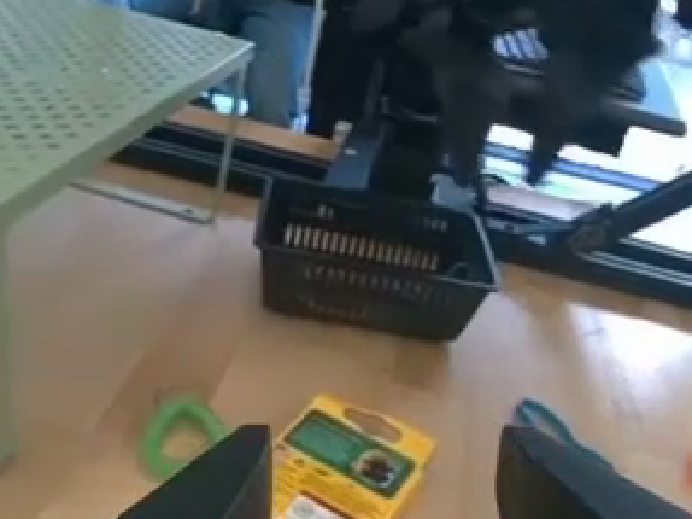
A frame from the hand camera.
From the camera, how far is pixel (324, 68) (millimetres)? 907 mm
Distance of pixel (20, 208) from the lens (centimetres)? 30 cm
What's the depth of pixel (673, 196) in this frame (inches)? 24 in
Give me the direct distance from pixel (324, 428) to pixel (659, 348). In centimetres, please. 30 cm
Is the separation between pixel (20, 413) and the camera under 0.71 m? Yes
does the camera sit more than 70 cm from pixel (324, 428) No
